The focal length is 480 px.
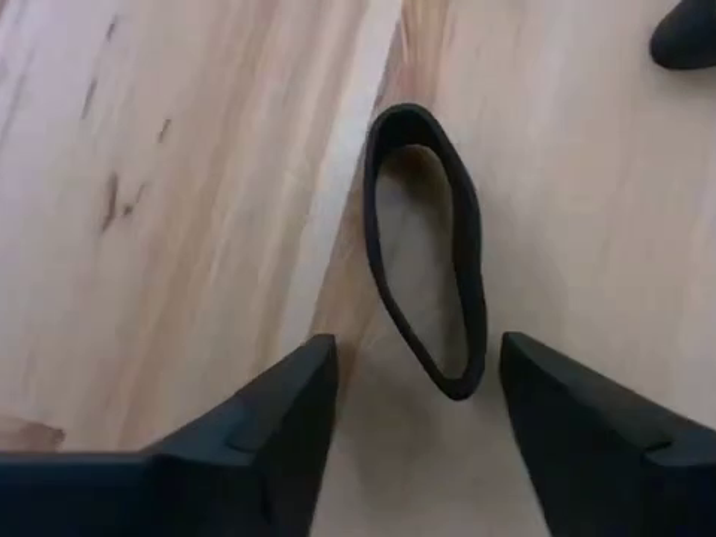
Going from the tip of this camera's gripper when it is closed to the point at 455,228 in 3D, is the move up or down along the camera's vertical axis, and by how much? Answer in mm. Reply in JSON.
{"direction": "up", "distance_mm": 29}

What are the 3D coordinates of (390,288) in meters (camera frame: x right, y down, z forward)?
(0.008, 0.005, 0.113)

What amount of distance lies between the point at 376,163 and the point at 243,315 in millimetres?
46

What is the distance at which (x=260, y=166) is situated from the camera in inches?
4.46

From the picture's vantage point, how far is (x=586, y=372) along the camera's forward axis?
0.082 meters

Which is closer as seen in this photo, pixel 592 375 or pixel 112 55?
pixel 592 375

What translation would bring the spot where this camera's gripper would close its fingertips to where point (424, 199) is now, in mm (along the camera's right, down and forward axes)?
(1, -37, 6)

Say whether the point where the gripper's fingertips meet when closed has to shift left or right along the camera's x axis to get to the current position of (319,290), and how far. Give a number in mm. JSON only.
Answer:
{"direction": "left", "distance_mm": 24}

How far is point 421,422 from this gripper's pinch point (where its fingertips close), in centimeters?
1.5

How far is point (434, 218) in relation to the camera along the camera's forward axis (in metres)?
0.115

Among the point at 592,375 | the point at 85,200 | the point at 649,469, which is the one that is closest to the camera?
the point at 649,469

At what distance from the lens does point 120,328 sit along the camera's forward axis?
0.354 ft

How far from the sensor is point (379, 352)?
11.1 cm

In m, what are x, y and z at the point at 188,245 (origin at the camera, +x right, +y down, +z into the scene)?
(-0.038, -0.005, 0.111)

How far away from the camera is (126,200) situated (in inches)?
4.35

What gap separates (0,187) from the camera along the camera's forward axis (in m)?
0.109

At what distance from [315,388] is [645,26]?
0.414 feet

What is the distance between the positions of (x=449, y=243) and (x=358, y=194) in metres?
0.024

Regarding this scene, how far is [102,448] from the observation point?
0.105 meters

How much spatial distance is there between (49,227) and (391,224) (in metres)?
0.076

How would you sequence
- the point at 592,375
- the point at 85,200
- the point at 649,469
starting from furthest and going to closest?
1. the point at 85,200
2. the point at 592,375
3. the point at 649,469

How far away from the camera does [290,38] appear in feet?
0.383

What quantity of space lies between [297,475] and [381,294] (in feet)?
0.155

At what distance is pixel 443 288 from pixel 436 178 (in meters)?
0.027

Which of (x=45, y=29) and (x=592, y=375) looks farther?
(x=45, y=29)

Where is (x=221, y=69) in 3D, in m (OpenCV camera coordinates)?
(-0.032, -0.047, 0.115)

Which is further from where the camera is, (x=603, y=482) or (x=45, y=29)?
(x=45, y=29)
